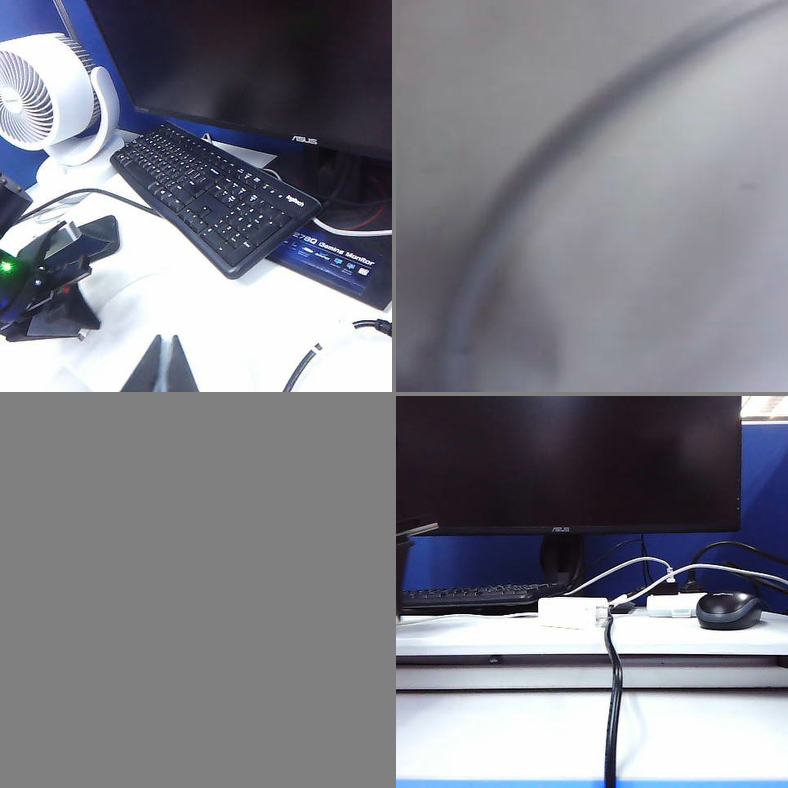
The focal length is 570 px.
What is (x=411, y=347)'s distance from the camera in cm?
9.4

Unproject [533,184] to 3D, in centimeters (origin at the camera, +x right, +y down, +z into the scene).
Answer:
(-1.0, -0.2, 9.4)

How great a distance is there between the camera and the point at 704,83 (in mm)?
100

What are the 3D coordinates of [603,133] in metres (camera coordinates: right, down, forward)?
(0.002, -0.011, 0.096)

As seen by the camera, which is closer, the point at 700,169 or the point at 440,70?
the point at 440,70

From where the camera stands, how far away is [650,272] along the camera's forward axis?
10.9 cm

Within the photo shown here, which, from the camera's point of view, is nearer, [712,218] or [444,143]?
[444,143]

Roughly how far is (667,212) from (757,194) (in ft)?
0.065

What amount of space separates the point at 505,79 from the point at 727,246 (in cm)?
5.6

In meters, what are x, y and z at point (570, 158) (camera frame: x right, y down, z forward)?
(-0.004, -0.006, 0.095)

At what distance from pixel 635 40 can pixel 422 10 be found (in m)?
0.033

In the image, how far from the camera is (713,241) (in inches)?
4.41

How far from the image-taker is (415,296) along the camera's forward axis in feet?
0.300

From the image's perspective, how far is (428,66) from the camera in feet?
0.268

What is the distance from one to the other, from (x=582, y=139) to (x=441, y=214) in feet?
0.086

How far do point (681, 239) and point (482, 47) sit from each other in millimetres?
52

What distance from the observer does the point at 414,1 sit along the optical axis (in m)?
0.078

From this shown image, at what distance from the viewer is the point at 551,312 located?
0.103m

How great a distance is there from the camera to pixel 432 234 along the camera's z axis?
0.295 feet

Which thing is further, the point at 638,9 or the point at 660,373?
the point at 660,373
